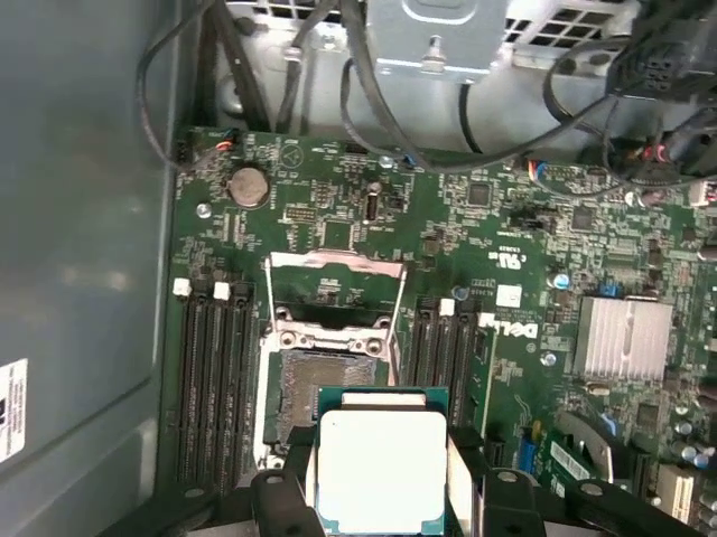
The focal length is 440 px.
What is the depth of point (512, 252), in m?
0.25
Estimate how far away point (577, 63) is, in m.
0.25
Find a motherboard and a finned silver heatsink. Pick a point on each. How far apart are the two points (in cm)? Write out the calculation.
Motherboard: pixel (332, 263), depth ≈ 24.5 cm
Finned silver heatsink: pixel (623, 335), depth ≈ 23.8 cm
Difference across the image ≈ 16.3 cm
Depth difference = 24.5 - 23.8 = 0.7 cm
Straight-line distance = sqrt(difference across the image^2 + depth difference^2) = sqrt(16.3^2 + 0.7^2) = 16.3 cm
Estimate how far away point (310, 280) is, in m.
0.24
